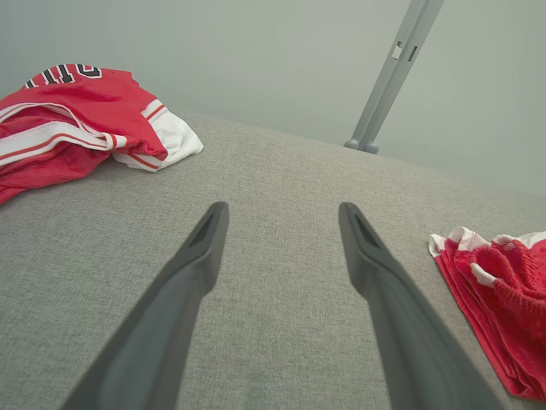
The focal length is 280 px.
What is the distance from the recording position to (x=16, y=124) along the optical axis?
21.1cm

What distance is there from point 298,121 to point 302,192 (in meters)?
0.463

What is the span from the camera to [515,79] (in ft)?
2.082

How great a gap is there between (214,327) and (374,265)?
5.22 inches

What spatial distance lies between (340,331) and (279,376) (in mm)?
53

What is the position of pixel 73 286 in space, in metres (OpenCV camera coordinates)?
(-0.128, 0.053, 0.177)

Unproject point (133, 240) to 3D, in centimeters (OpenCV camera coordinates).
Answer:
(-10.5, 2.7, 20.9)

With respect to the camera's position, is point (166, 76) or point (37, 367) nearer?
point (37, 367)

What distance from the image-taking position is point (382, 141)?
2.479 ft

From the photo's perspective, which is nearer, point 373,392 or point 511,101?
point 373,392

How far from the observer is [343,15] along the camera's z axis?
1.817ft

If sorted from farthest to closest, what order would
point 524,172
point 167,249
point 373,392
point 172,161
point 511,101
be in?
1. point 524,172
2. point 511,101
3. point 172,161
4. point 167,249
5. point 373,392

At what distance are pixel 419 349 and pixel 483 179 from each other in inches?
38.76

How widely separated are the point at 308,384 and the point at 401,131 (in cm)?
71.9

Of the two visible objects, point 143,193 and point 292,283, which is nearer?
point 292,283

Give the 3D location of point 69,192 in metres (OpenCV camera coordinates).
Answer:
(-0.170, -0.010, 0.230)

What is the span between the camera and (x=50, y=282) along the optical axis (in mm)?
176

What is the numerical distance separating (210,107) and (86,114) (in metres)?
0.457

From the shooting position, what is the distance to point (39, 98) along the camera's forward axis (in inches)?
9.50

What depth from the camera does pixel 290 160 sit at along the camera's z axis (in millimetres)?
342

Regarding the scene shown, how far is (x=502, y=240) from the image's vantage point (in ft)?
0.798

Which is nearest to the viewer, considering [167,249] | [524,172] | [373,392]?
[373,392]

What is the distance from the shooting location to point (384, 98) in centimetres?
67.4
